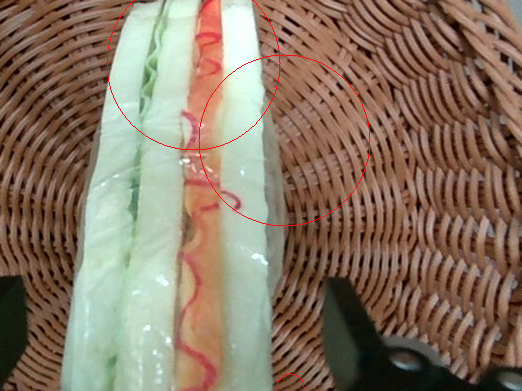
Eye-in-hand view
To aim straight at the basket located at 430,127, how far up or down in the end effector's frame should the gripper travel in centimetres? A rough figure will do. 4 centimeters up.
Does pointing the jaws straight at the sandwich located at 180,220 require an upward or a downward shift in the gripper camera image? Up.
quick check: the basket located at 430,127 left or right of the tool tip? Right.
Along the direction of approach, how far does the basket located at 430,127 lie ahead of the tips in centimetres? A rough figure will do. 5 centimeters.
